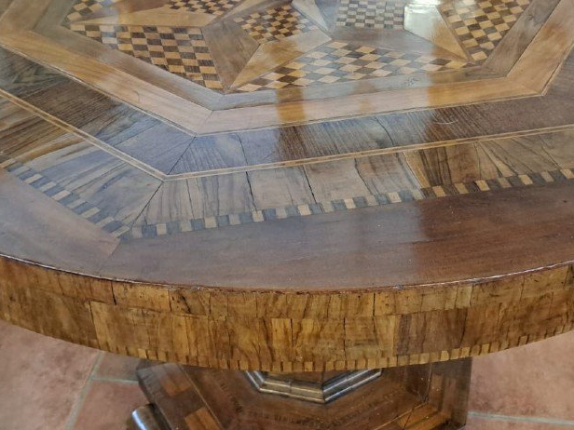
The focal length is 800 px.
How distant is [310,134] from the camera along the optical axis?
2.96ft

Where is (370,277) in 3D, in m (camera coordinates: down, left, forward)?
(0.05, -0.07, 0.69)

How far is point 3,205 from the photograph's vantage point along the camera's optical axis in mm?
781

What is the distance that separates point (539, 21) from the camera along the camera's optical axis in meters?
1.16

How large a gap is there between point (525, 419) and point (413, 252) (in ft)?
3.02

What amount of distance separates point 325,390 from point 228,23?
62cm

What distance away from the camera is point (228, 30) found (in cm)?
116

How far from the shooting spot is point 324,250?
720 millimetres

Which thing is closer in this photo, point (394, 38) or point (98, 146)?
point (98, 146)

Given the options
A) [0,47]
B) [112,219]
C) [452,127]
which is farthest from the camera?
[0,47]

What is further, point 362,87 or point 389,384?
point 389,384

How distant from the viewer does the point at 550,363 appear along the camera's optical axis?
1624 mm

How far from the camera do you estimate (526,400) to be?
5.05 feet

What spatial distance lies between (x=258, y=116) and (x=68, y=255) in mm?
315

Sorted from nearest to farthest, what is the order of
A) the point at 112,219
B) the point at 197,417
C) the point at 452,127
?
1. the point at 112,219
2. the point at 452,127
3. the point at 197,417

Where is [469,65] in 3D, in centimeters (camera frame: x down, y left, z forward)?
(-20, -24, 105)

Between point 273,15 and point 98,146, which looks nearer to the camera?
point 98,146

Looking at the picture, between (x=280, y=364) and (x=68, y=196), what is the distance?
26 cm

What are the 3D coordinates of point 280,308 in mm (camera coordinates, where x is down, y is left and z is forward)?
(80, 5, 688)

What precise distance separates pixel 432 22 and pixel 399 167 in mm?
419

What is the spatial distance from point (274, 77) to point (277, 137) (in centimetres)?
16

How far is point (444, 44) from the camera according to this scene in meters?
1.11

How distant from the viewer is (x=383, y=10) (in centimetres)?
121
